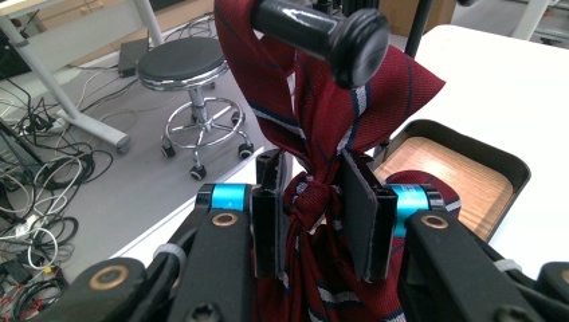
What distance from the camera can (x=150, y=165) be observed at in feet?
4.029

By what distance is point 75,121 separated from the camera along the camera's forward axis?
1.377 meters

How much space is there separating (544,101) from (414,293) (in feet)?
1.237

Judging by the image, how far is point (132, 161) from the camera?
125.5 centimetres

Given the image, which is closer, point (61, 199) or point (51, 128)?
point (61, 199)

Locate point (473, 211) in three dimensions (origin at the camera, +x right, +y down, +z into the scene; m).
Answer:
(0.142, 0.038, 0.219)

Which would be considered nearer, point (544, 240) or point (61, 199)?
point (544, 240)

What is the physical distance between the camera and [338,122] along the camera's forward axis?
9.9cm

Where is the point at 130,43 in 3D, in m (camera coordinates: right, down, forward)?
(-1.060, -0.810, 1.994)

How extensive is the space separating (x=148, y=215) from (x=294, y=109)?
1.103 meters

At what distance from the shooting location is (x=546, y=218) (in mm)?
224

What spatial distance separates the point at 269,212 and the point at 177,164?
48.18 inches

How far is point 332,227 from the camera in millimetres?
101

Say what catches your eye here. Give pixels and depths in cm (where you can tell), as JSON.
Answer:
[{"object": "rod", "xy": [322, 31], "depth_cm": 7.4}, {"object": "tie", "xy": [316, 121]}]

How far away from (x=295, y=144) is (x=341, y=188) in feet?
0.076

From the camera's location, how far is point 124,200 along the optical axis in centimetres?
111.5

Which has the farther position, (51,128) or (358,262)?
(51,128)

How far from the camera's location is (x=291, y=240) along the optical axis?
0.096 meters
